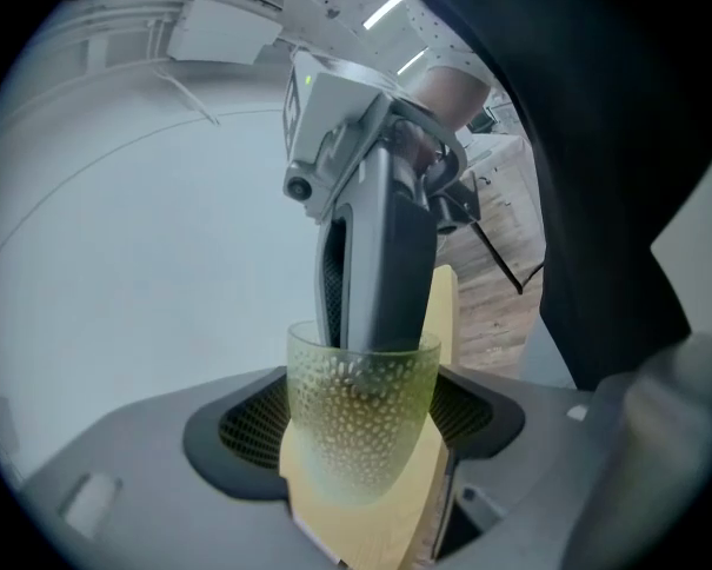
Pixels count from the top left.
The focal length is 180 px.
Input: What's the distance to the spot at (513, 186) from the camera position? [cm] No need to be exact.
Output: 130 cm
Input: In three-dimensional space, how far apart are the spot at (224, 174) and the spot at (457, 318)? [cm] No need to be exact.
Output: 110 cm
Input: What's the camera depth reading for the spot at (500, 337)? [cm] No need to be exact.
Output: 75 cm
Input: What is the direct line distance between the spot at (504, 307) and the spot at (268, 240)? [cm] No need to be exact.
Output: 128 cm
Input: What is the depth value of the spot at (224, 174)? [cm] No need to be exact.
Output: 67 cm
